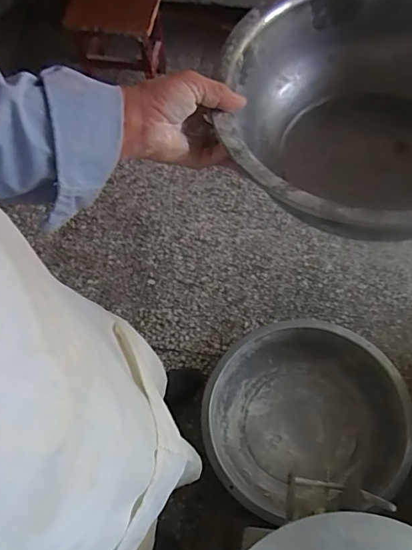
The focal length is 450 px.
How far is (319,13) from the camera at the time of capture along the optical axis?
1.817 feet

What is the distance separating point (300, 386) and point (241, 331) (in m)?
0.256

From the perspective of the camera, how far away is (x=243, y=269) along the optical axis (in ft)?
4.987

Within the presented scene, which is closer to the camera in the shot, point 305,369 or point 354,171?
point 354,171

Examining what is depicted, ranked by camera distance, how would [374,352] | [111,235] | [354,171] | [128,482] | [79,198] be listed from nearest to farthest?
[128,482]
[79,198]
[354,171]
[374,352]
[111,235]

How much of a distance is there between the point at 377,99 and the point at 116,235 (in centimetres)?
114.5

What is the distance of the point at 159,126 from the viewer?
424mm

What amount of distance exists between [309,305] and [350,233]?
1.046m

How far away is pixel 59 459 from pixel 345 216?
0.282 meters

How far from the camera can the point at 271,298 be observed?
1.462m

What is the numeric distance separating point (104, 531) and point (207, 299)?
1.131m

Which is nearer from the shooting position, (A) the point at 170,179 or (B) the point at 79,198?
(B) the point at 79,198

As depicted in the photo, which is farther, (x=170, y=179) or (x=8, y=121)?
(x=170, y=179)

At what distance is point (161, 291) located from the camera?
1.491 metres

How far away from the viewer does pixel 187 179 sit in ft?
5.591

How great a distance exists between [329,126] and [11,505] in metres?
0.528

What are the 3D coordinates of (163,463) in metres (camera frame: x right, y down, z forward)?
(-0.044, 0.204, 0.456)

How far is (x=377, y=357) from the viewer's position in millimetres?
1181

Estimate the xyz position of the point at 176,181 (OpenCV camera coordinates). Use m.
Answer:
(-0.098, -0.308, 1.702)

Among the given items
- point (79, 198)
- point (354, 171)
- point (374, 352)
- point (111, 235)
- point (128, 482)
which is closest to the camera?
point (128, 482)

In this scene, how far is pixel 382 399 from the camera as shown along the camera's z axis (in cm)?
117.6

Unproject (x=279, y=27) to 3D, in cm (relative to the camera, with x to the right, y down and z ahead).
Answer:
(8.4, -26.2, 54.3)

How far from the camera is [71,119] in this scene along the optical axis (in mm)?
405
